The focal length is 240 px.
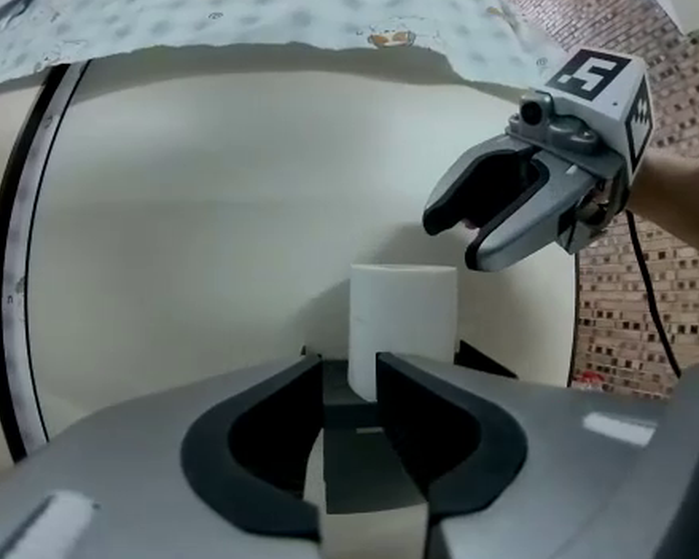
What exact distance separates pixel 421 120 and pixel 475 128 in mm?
84

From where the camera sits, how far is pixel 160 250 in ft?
0.767

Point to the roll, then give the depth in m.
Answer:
(403,309), 0.168 m

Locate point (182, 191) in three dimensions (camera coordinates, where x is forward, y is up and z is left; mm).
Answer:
(234, 96, 196)

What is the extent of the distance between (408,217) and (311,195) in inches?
4.41

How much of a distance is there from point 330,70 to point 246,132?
5.63 inches

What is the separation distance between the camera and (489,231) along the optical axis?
0.130 metres

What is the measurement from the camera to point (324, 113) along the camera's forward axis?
24.8 cm

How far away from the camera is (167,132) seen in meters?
0.228

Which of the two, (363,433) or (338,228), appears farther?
(338,228)

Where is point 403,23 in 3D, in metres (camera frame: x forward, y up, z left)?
(0.213, 0.347, -0.075)

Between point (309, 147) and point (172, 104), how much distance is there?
0.209m

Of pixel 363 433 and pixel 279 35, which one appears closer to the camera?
pixel 363 433

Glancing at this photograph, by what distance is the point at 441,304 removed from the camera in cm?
17.4

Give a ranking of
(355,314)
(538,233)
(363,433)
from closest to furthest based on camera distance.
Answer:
(538,233)
(363,433)
(355,314)

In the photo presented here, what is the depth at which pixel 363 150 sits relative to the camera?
0.833 feet

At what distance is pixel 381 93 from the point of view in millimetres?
254

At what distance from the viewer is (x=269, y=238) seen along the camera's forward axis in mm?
246
